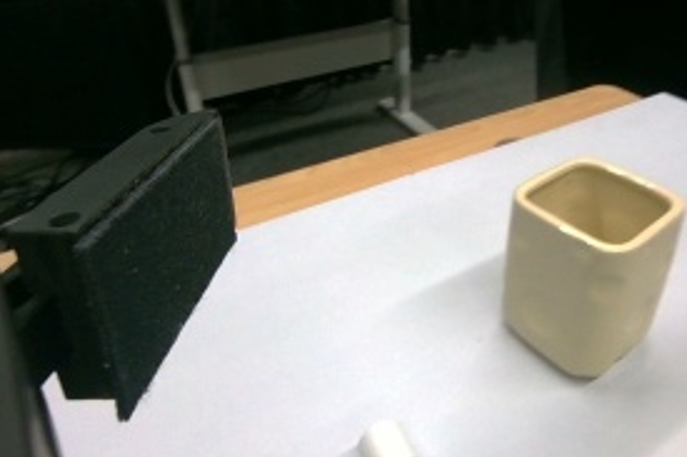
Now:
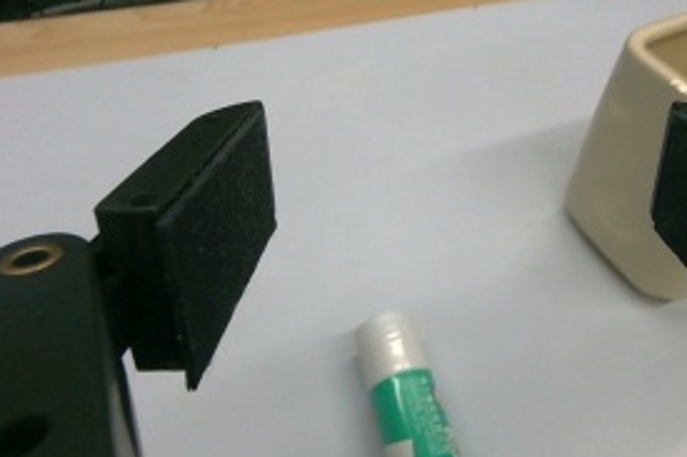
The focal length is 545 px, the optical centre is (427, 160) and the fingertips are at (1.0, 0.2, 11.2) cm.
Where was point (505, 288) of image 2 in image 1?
[468, 391]
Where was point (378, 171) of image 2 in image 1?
[352, 318]
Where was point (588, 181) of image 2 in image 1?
[514, 297]
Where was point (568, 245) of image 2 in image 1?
[511, 349]
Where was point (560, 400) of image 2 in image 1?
out of view
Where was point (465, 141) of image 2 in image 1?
[418, 282]
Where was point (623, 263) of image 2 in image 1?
[554, 355]
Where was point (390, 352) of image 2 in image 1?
[386, 456]
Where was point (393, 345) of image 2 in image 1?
[388, 451]
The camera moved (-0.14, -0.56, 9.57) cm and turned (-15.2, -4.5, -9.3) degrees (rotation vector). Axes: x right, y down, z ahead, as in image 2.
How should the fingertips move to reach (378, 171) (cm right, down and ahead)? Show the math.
Same point in image 1: (352, 318)
Lens distortion: small, but the parallax is too slight for a reliable depth
Depth by eye ≈ 30.7 cm
Right of the camera = (x - centre x) · depth / focal length = (378 - 427) · 30.7 / 545 = -2.8 cm
Down from the camera = (y - centre y) · depth / focal length = (171 - 160) · 30.7 / 545 = 0.6 cm
From the fingertips = (right, down, depth) - fingertips = (-2.8, 0.6, 30.7) - (1.0, 0.2, 11.2) = (-3.8, 0.4, 19.5) cm
Between the fingers? no
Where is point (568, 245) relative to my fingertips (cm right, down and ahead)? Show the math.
Same point in image 1: (511, 349)
Lens distortion: small
Without the rotation = (511, 349) rotated by (15.2, 4.5, 9.3) degrees = (530, 213)
Shift in x = 530 - 568 = -38 px
Pixels from centre = 530 - 427 = 103 px
Depth = (focal length · move right - pixels from centre · move ahead) / shift = (545 · (-0.14) - 103 · 9.57) / (-38) = (-76.3 - 985.71) / (-38) = -1062.01 / (-38) = 27.9 cm
Right of the camera = (x - centre x) · depth / focal length = (568 - 427) · 27.9 / 545 = 7.2 cm
Down from the camera = (y - centre y) · depth / focal length = (245 - 160) · 27.9 / 545 = 4.4 cm
From the fingertips = (right, down, depth) - fingertips = (7.2, 4.4, 27.9) - (1.0, 0.2, 11.2) = (6.2, 4.2, 16.7) cm
Between the fingers? no
